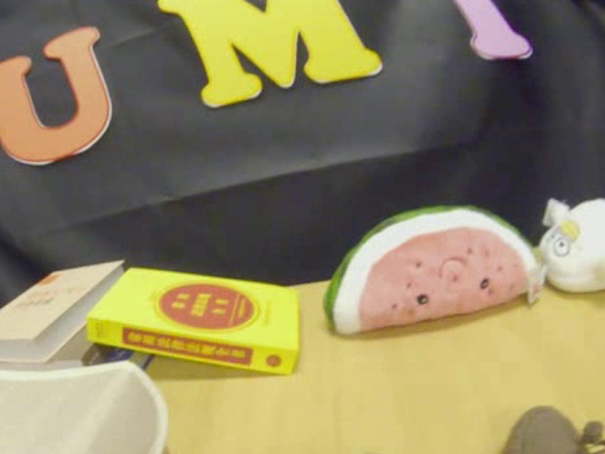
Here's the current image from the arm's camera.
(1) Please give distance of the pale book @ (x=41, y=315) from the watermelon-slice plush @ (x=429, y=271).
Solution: Estimated: 51.4 cm.
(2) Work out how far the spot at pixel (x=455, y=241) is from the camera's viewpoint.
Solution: Approximately 52.6 cm.
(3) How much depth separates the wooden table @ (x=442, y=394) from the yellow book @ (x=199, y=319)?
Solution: 8.7 cm behind.
